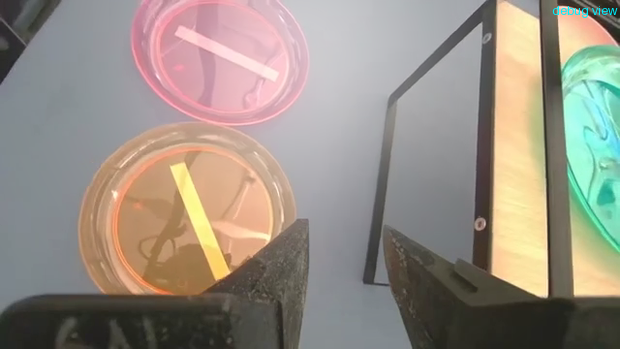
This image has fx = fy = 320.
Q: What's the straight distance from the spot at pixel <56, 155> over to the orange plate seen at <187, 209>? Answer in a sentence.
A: They're about 101 mm apart.
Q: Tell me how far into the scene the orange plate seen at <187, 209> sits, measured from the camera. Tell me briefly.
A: Looks like 249 mm.
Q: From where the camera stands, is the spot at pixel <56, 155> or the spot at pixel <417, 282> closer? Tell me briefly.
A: The spot at pixel <417, 282>.
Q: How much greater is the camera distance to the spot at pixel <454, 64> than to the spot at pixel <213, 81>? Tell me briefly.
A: About 111 mm.
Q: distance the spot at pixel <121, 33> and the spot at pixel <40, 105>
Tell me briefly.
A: Roughly 88 mm in a straight line.
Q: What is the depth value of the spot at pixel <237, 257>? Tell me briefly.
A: About 252 mm from the camera.
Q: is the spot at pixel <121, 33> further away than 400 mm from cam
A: No.
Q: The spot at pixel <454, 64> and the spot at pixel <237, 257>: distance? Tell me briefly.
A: Around 348 mm, point to point.
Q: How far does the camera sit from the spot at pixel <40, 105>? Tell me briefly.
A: Roughly 235 mm from the viewpoint.
